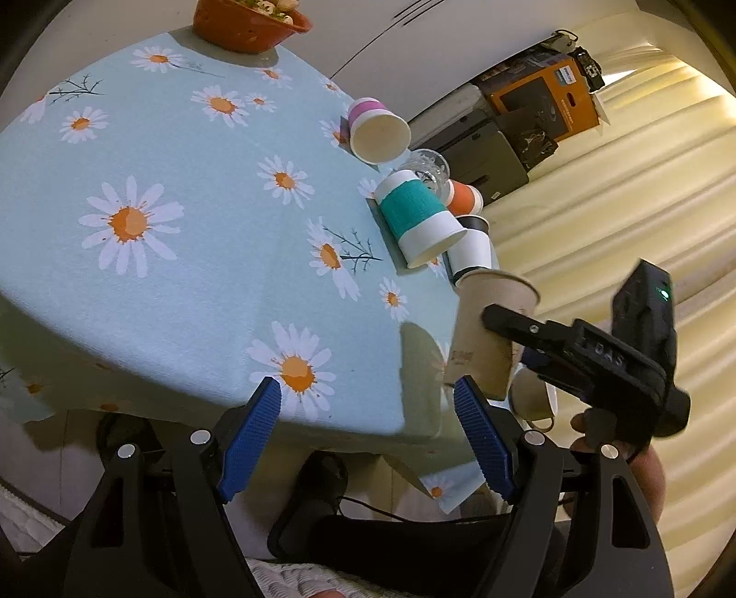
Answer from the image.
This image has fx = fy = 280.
> What is the distance between the camera and pixel (486, 99)?
[1] 619 mm
[2] 1044 mm
2
> does pixel (389, 118) sit closer to the lens than pixel (470, 369) does
[1] Yes
[2] No
2
> is pixel (289, 106) behind pixel (215, 186) depth-wise
[1] Yes
[2] No
1
> How much distance separates the camera from pixel (272, 120)?
[1] 227 mm
[2] 353 mm
1
> What's the camera's distance to pixel (244, 186)?
[1] 26 mm
[2] 94 mm
[3] 179 mm
[4] 49 mm
3
> I want to know how far pixel (470, 369) is from pixel (486, 99).
[1] 672 mm
[2] 1474 mm
[3] 306 mm
2
> Not the pixel distance, the real one: how far is pixel (289, 106) from pixel (244, 186)?
[1] 163 mm
[2] 286 mm
1
